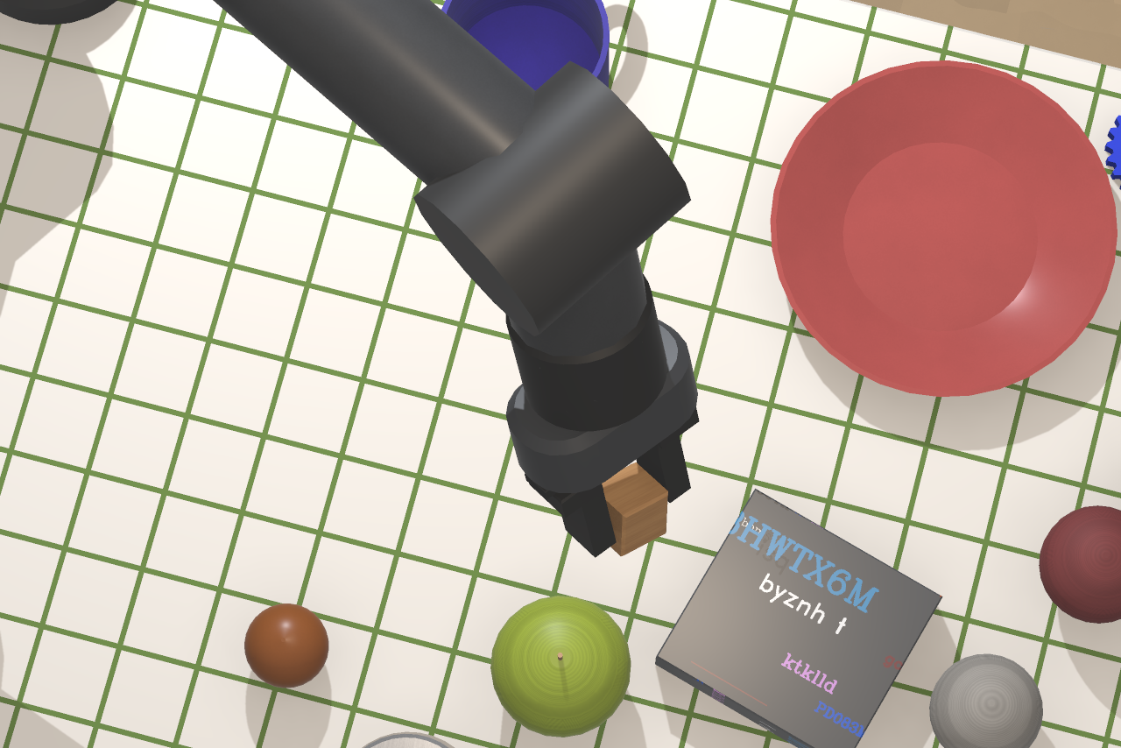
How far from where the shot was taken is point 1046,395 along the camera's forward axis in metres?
1.97

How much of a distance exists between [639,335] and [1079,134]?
37.8 cm

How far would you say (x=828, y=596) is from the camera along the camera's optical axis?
191.5 centimetres

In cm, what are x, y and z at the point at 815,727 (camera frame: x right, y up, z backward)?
(12.8, -17.7, -190.1)

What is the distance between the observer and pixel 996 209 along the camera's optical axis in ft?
6.50

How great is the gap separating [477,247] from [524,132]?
5.6 centimetres

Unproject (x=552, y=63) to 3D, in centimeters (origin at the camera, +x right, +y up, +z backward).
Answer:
(-0.4, 16.4, -200.1)

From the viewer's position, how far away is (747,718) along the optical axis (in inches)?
76.10

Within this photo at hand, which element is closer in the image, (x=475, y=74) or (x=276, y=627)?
(x=475, y=74)

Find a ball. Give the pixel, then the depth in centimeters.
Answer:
(1084, 564), 189.0 centimeters

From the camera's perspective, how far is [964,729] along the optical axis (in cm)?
188.0

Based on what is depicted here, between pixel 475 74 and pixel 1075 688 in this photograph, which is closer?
pixel 475 74

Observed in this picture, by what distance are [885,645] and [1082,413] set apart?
0.17 meters

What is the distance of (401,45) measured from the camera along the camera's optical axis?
1.63m

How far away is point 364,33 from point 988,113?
47.2 centimetres

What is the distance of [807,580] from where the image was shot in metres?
1.92

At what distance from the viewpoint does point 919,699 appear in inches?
76.15

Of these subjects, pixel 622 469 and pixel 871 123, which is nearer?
pixel 622 469
